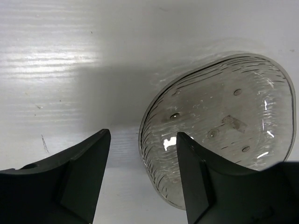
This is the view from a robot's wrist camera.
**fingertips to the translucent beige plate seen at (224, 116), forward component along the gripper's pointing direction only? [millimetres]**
27 millimetres

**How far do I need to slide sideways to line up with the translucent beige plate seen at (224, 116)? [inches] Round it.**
3 inches right

